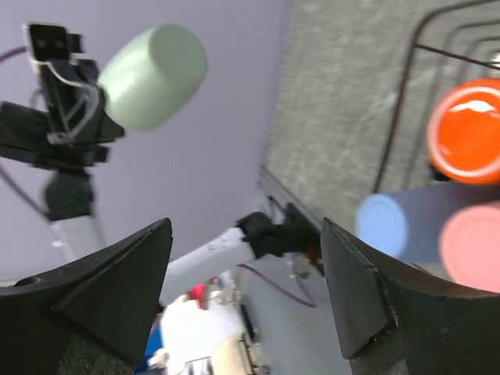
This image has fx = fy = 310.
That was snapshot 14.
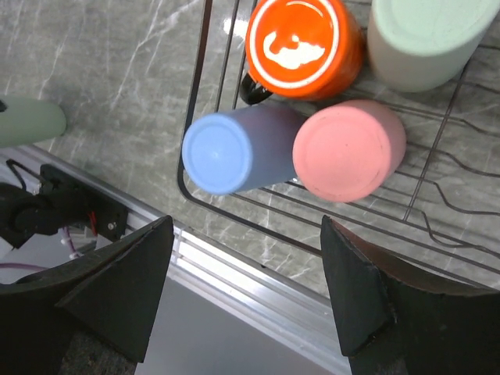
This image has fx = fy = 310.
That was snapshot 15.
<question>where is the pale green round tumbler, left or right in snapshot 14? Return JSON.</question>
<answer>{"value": "left"}</answer>
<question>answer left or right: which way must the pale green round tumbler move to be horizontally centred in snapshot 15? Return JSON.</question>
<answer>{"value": "right"}</answer>
